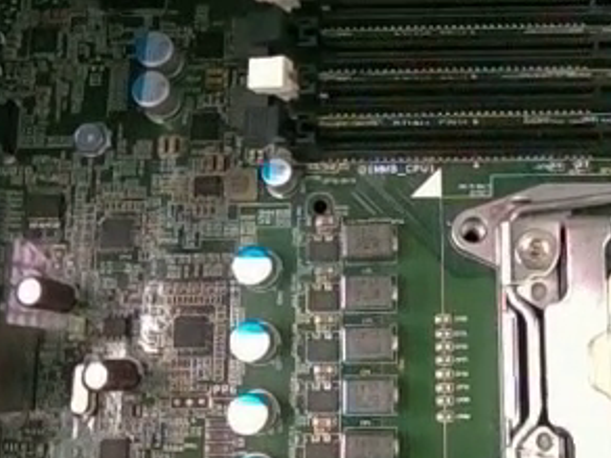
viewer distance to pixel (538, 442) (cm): 15.8
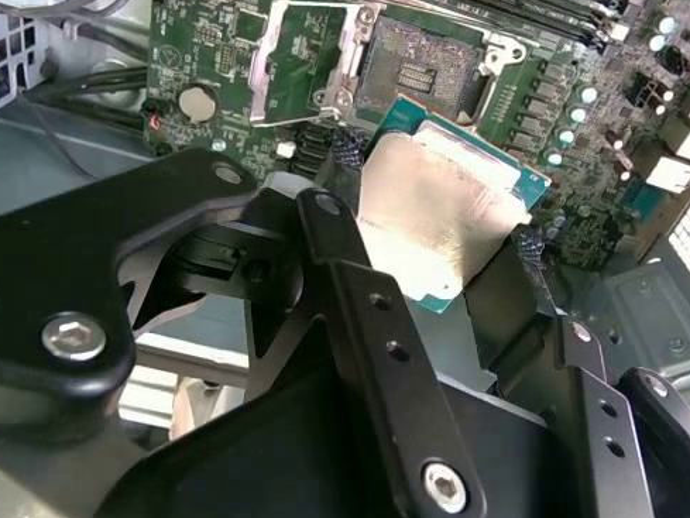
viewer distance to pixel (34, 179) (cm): 29.7
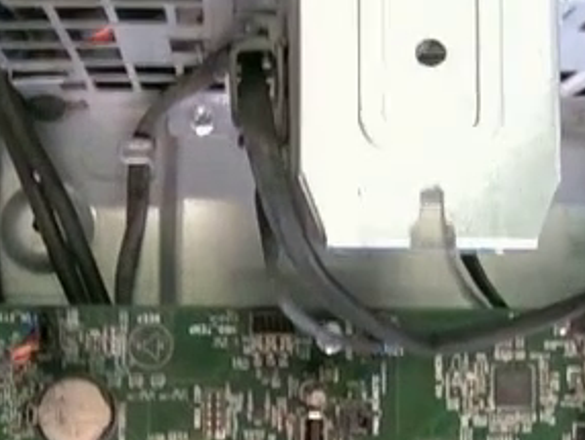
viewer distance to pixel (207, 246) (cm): 24.3
